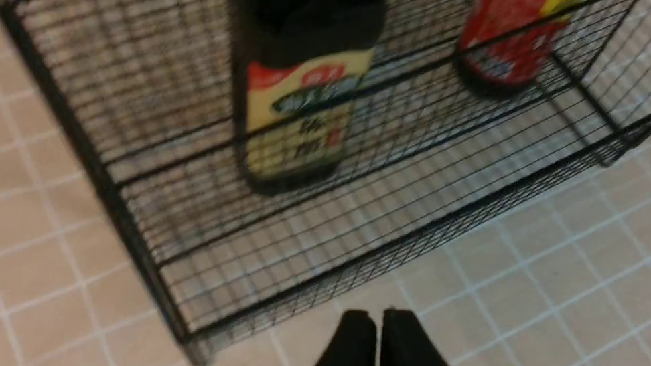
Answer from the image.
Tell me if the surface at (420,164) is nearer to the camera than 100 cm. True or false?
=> true
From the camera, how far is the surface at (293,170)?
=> about 38.2 cm
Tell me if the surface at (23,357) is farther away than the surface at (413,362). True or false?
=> true
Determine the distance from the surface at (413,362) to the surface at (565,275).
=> about 40.1 cm
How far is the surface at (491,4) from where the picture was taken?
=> about 40.5 cm
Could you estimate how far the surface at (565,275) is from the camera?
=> about 45.2 cm
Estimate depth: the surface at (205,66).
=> about 48.1 cm
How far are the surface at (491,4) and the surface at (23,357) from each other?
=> about 37.5 cm
